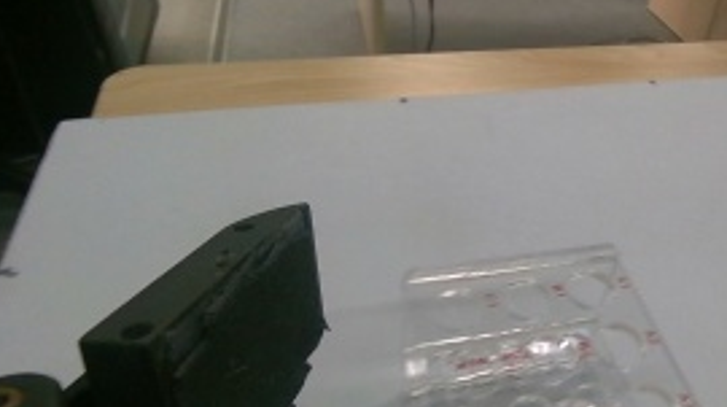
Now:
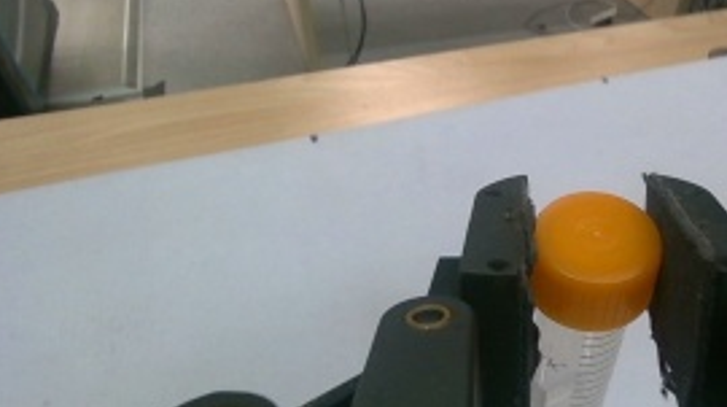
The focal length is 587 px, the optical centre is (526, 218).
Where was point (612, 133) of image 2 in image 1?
[654, 123]
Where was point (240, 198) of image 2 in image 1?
[343, 136]
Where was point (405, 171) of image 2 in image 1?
[476, 132]
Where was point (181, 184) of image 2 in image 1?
[297, 122]
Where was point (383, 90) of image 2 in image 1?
[460, 73]
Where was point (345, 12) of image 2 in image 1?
[416, 25]
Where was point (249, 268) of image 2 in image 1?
[348, 186]
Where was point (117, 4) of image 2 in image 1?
[209, 2]
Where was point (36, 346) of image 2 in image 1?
[187, 219]
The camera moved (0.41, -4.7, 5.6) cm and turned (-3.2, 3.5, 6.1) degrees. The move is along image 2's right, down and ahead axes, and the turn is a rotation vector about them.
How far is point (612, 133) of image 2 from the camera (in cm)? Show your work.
Match in image 1: (654, 123)
Lens distortion: small
Without the rotation = (654, 123) rotated by (3.2, -3.5, -6.1) degrees = (606, 79)
Shift in y = 79 − 133 = -54 px
Pixels from centre = 79 − 218 = -139 px
Depth = (focal length × move down − pixels from centre × move ahead) / shift = (587 × (-4.7) − (-139) × 5.6) / (-54) = (-2758.9 − (-778.4)) / (-54) = -1980.5 / (-54) = 36.7 cm
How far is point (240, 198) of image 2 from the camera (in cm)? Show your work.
Match in image 1: (343, 136)
Lens distortion: small
Without the rotation = (343, 136) rotated by (3.2, -3.5, -6.1) degrees = (291, 123)
Shift in y = 123 − 198 = -75 px
Pixels from centre = 123 − 218 = -95 px
Depth = (focal length × move down − pixels from centre × move ahead) / shift = (587 × (-4.7) − (-95) × 5.6) / (-75) = (-2758.9 − (-532)) / (-75) = -2226.9 / (-75) = 29.7 cm
